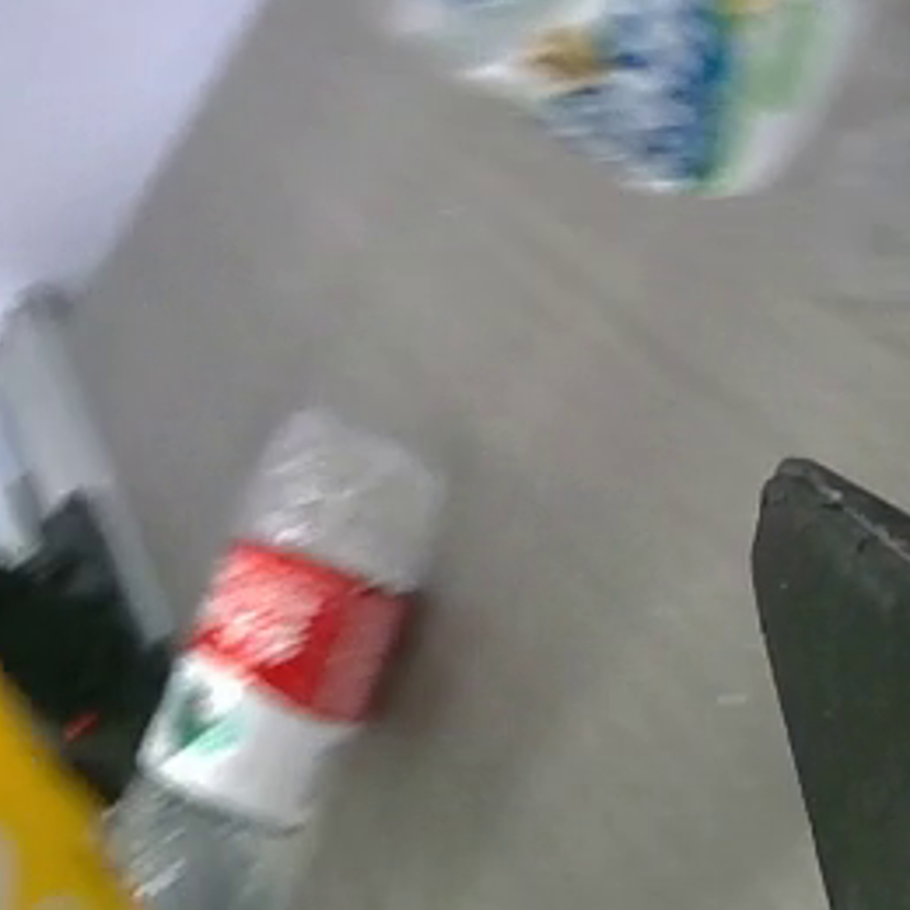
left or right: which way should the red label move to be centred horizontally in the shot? Right
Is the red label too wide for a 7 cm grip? No
